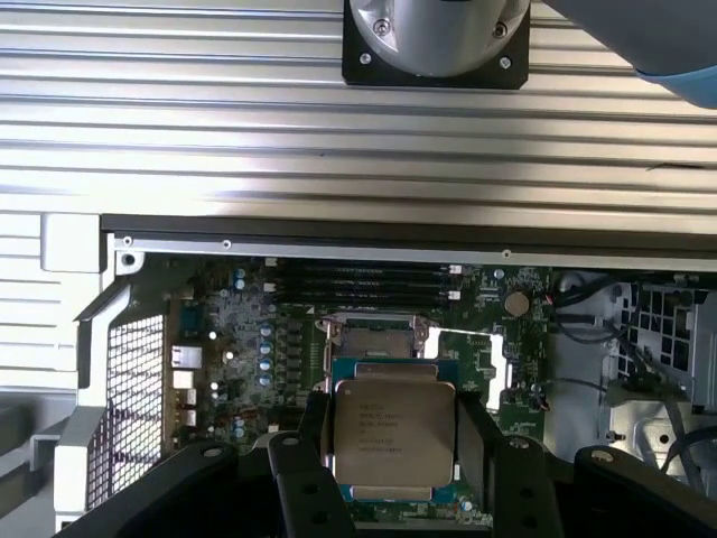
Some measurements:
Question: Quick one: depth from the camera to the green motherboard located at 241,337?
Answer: 14.6 inches or so.

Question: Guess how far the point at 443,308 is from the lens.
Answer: About 14.3 inches.

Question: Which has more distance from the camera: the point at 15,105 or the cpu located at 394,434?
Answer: My answer is the point at 15,105.

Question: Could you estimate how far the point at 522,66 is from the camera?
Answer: The depth is 14.8 inches.

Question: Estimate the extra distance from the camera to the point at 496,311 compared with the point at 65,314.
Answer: The point at 496,311 is farther by 5.6 inches.

